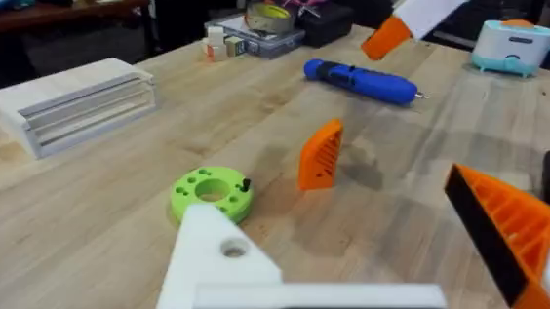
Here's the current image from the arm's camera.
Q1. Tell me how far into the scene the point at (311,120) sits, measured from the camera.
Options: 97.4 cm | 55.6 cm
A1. 55.6 cm

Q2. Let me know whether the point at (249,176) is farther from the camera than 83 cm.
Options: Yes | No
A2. No

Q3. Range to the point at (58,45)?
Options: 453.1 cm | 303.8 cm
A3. 303.8 cm

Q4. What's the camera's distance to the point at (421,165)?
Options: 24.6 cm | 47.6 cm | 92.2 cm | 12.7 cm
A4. 47.6 cm

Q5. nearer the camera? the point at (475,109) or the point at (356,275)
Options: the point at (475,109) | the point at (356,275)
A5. the point at (356,275)

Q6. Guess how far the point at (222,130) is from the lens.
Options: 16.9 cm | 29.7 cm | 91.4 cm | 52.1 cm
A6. 52.1 cm

